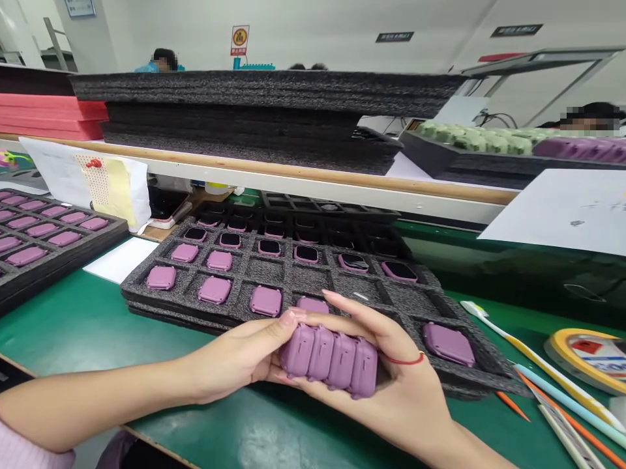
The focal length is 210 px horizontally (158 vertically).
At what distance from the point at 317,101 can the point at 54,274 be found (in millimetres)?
475

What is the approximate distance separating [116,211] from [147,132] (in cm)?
21.9

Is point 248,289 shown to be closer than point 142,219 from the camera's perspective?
Yes

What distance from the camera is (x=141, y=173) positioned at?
269mm

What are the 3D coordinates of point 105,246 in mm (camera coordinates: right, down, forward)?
(-389, 33, 293)

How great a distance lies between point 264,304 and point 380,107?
294 mm

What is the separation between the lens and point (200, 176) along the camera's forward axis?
28.8 cm

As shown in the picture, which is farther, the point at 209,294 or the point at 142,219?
the point at 142,219

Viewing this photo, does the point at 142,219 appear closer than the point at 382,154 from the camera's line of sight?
No

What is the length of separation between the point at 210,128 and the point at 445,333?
44.2cm

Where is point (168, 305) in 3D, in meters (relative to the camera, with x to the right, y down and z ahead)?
(-0.169, 0.123, 0.217)

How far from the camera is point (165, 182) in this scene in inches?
21.35

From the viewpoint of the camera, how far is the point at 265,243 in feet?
1.272

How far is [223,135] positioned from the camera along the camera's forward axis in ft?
0.875

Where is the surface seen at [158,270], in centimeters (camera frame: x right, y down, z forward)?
(-20.6, 7.0, 24.3)

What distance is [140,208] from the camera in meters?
0.314

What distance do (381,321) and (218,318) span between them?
167mm

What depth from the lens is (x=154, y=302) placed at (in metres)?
0.212

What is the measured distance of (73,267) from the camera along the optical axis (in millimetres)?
229

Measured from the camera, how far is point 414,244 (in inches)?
39.27

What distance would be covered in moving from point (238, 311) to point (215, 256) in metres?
0.123
